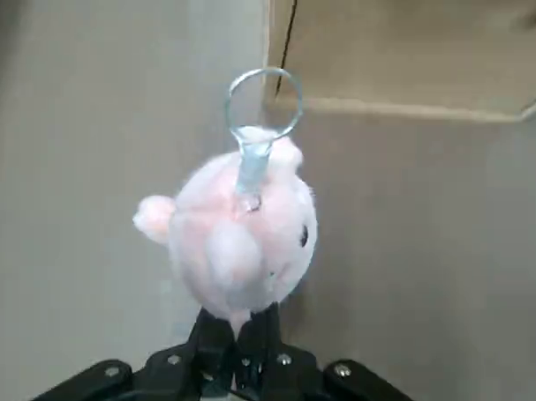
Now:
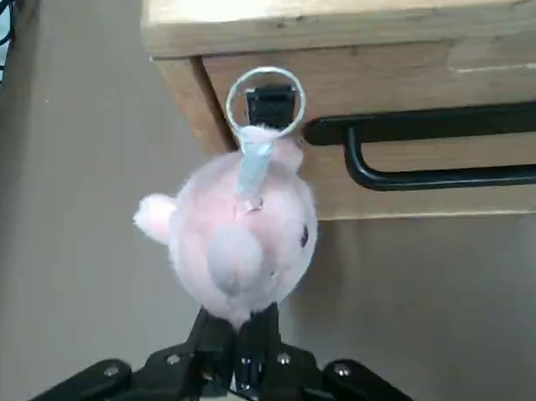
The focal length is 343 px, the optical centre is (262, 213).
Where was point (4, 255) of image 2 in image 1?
out of view
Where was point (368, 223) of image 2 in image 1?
[376, 115]
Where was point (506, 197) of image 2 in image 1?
[506, 83]
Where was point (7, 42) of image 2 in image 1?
out of view
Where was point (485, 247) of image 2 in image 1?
[478, 146]
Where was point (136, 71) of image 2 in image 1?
out of view
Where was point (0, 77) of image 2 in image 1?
out of view
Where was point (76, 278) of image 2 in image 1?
[75, 140]
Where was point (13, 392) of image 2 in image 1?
out of view
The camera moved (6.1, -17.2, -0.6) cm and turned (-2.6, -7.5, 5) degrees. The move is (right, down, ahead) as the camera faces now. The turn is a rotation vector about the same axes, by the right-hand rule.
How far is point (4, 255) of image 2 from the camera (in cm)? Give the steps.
Same point in image 1: out of view, so can't triangulate
Estimated depth ≈ 44.7 cm
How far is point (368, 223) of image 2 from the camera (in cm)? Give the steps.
Same point in image 1: (376, 115)
Lens distortion: small
Corrected for the turn = (376, 115) rotated by (2.6, 7.5, -5) degrees = (420, 80)
Shift in y = 80 - 223 = -143 px
Pixels from centre = 80 - 213 = -133 px
Depth = (focal length · move down - pixels from centre · move ahead) / shift = (343 · (-17.2) - (-133) · (-0.6)) / (-143) = (-5899.6 - 79.8) / (-143) = -5979.4 / (-143) = 41.8 cm
